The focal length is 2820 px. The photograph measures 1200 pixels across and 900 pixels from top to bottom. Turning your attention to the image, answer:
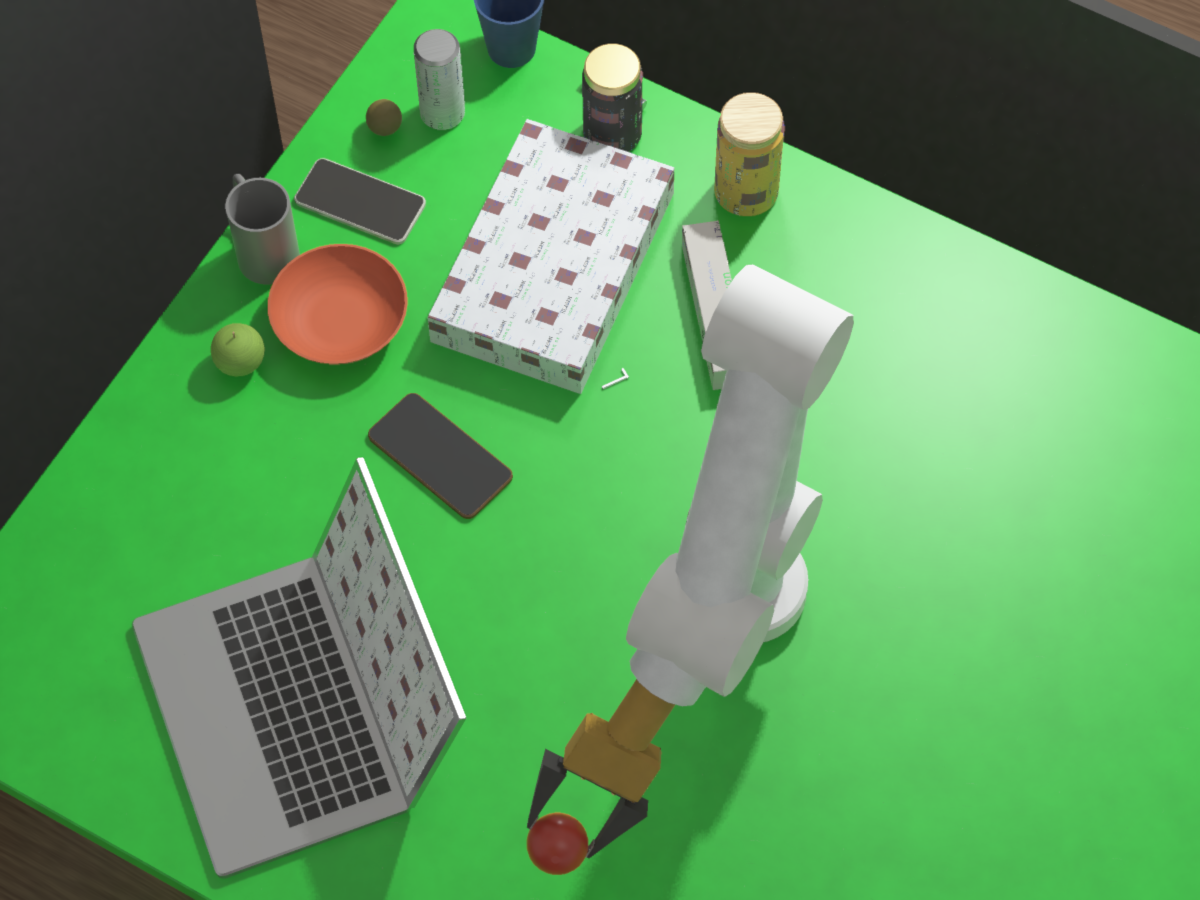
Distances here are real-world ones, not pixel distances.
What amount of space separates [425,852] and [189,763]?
0.870 ft

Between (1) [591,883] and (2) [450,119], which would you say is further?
(2) [450,119]

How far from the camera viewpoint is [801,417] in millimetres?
2669

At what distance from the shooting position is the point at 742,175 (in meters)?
3.185

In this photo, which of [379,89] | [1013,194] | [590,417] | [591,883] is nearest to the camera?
[591,883]

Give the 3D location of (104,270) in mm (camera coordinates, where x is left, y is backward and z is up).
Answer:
(646, -3674, 234)

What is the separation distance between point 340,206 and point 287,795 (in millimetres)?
729

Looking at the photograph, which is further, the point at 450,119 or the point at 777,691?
the point at 450,119

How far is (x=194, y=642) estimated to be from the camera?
2999mm

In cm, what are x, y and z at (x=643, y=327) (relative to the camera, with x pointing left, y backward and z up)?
(-4.9, -319.4, 13.9)

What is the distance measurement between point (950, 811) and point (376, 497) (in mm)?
676

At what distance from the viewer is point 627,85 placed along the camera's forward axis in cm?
318.9

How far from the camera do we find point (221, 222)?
3.943 m

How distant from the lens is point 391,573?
9.382 feet

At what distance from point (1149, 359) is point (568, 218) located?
2.211 feet

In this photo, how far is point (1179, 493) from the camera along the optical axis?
3089 millimetres

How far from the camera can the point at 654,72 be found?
377.4 cm
